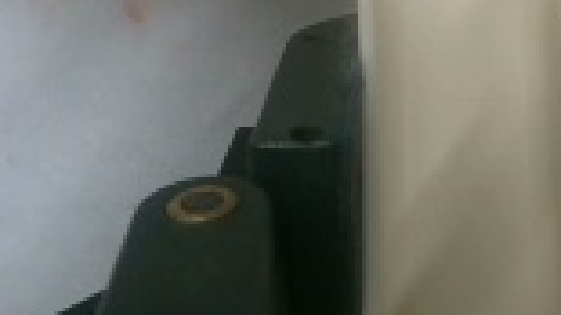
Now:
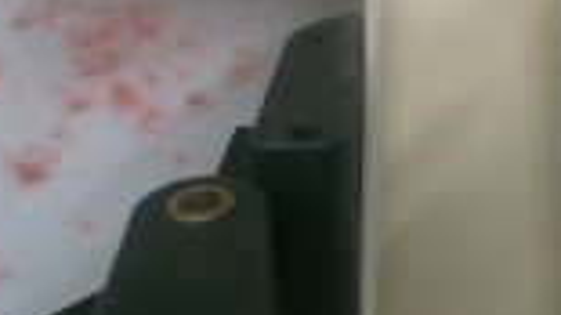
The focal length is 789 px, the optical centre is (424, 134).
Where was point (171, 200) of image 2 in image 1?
on the gripper
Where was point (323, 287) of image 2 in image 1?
on the gripper
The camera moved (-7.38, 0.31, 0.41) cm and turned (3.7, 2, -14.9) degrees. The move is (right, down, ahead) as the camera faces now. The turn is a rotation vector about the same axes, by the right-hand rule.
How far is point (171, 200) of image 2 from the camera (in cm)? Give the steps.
In image 1: it moves with the camera, so can't triangulate
Estimated depth: about 7.2 cm
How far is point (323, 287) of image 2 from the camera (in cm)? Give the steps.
In image 1: it moves with the camera, so can't triangulate
Estimated depth: about 7.6 cm
